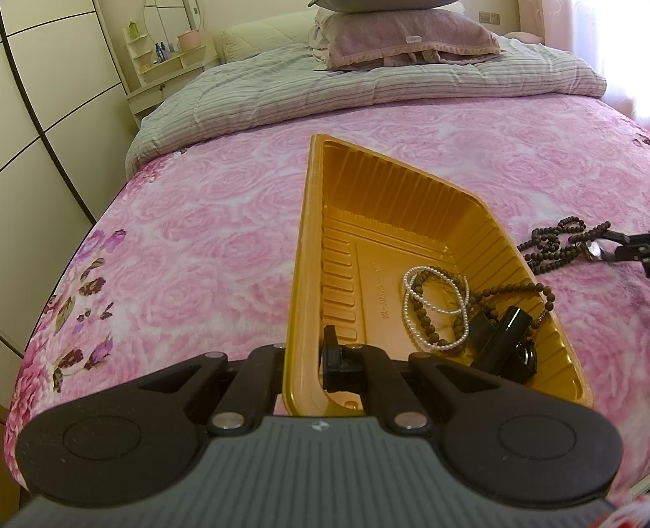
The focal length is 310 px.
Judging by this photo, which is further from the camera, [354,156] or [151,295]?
[151,295]

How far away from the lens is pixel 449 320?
9.73 inches

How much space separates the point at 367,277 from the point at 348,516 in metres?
0.222

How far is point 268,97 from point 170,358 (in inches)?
24.54

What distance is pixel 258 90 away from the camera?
66.9 centimetres

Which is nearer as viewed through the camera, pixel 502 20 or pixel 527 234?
pixel 527 234

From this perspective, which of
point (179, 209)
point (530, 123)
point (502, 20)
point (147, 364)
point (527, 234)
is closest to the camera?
point (147, 364)

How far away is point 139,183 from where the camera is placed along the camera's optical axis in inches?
24.71

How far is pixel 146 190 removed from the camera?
58.4 centimetres

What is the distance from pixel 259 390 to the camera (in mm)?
73

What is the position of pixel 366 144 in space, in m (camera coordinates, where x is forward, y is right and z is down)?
(0.547, 0.078, -0.224)

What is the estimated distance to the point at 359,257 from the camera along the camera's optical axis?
269 mm

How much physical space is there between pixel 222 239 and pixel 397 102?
554 mm

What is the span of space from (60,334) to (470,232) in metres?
0.568

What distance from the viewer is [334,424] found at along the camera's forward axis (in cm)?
5.8

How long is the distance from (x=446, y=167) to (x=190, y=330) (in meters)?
0.431

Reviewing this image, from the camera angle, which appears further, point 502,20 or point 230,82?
point 502,20

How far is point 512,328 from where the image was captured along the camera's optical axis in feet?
0.626

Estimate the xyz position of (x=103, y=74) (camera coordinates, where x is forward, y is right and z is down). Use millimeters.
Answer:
(1356, -1455, -1236)

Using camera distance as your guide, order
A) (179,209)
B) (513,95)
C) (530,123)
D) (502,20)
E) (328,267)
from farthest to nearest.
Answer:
(502,20) > (513,95) > (530,123) > (179,209) > (328,267)

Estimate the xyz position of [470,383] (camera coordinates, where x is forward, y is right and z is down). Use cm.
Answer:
(7.3, 3.9, 3.2)

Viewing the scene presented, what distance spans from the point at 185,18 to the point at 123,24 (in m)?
0.456

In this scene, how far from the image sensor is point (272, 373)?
0.088 meters
